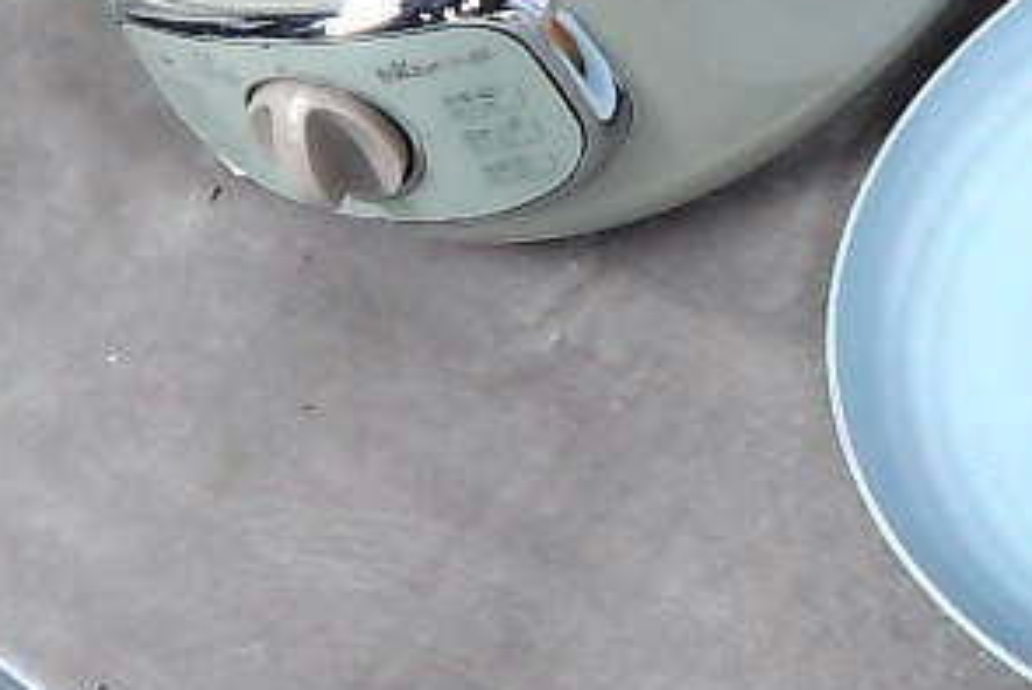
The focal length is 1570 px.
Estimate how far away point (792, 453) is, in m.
0.37
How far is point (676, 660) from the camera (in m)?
0.37
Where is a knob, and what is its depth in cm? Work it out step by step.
Pixel: (334, 148)
Edge pixels: (253, 131), (414, 164)
Size in pixels = sqrt((414 - 253)**2 + (164 - 131)**2) = 164 px
True size ~ 3.8 cm
Distance = focal length * true size / size in pixels = 1570 * 3.8 / 164 = 36.4 cm
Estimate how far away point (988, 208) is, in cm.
36.4
